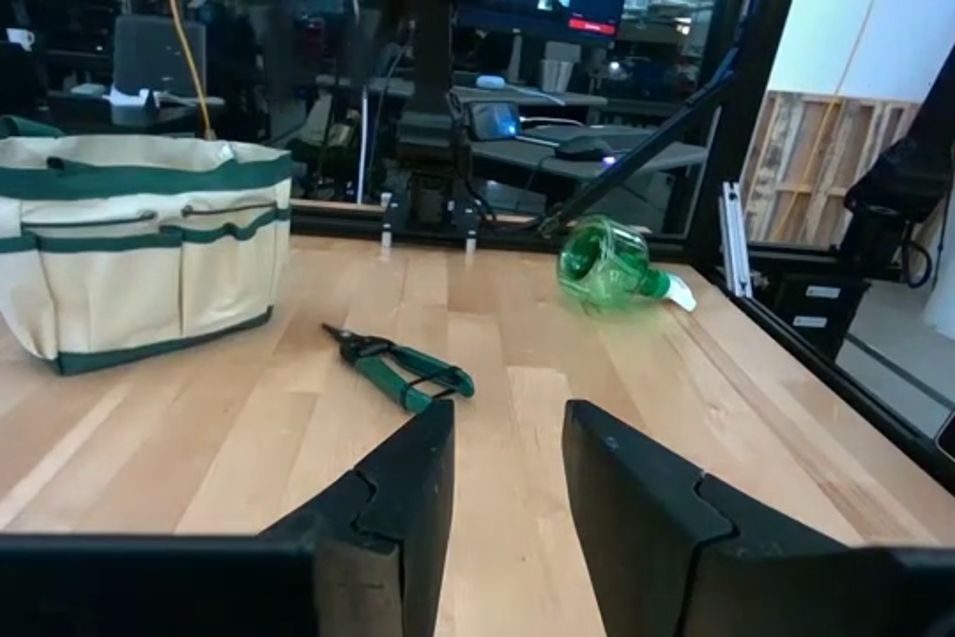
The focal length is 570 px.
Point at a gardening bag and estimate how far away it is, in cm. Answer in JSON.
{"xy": [122, 239], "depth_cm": 38.4}
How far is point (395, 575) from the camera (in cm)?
5.5
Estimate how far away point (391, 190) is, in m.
0.82
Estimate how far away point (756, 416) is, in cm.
44.3
